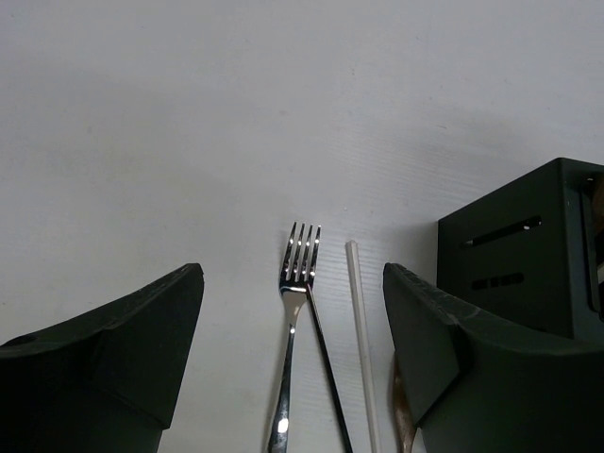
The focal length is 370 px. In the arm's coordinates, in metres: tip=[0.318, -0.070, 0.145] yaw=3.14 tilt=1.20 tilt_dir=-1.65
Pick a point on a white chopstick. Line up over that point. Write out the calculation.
White chopstick: pixel (360, 341)
Going straight down, the gripper lands at: (265, 306)
Gap right in the image: about 0.073 m
Gap up in the image: about -0.026 m
Image right, in the arm's axes = (cos(yaw), sin(yaw)) = (cos(3.14), sin(3.14)) = (-1.000, 0.002)
Image up, in the arm's axes = (-sin(yaw), cos(yaw)) = (-0.002, -1.000)
Move = gap right * image right + gap up * image up = 0.073 * (-1.000, 0.002) + (-0.026) * (-0.002, -1.000) = (-0.073, 0.026) m
New position = tip + move = (0.318, -0.070) + (-0.073, 0.026) = (0.245, -0.044) m
Distance to move = sqrt((-0.073)^2 + 0.026^2) = 0.077 m
Lined up before the move (within 0.02 m)? 0.077 >= 0.02, so no
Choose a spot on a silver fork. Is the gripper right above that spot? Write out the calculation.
Silver fork: pixel (293, 322)
Going straight down, the gripper lands at: (265, 306)
Gap right in the image: about 0.021 m
Gap up in the image: about -0.012 m
Image right, in the arm's axes = (cos(yaw), sin(yaw)) = (cos(3.14), sin(3.14)) = (-1.000, 0.002)
Image up, in the arm's axes = (-sin(yaw), cos(yaw)) = (-0.002, -1.000)
Move = gap right * image right + gap up * image up = 0.021 * (-1.000, 0.002) + (-0.012) * (-0.002, -1.000) = (-0.021, 0.012) m
New position = tip + move = (0.318, -0.070) + (-0.021, 0.012) = (0.297, -0.058) m
Distance to move = sqrt((-0.021)^2 + 0.012^2) = 0.024 m
Lined up (within 0.02 m)? 0.024 >= 0.02, so no
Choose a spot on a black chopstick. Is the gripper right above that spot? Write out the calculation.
Black chopstick: pixel (330, 378)
Going straight down, the gripper lands at: (265, 306)
Gap right in the image: about 0.049 m
Gap up in the image: about -0.052 m
Image right, in the arm's axes = (cos(yaw), sin(yaw)) = (cos(3.14), sin(3.14)) = (-1.000, 0.002)
Image up, in the arm's axes = (-sin(yaw), cos(yaw)) = (-0.002, -1.000)
Move = gap right * image right + gap up * image up = 0.049 * (-1.000, 0.002) + (-0.052) * (-0.002, -1.000) = (-0.049, 0.052) m
New position = tip + move = (0.318, -0.070) + (-0.049, 0.052) = (0.269, -0.018) m
Distance to move = sqrt((-0.049)^2 + 0.052^2) = 0.071 m
Lined up (within 0.02 m)? 0.071 >= 0.02, so no
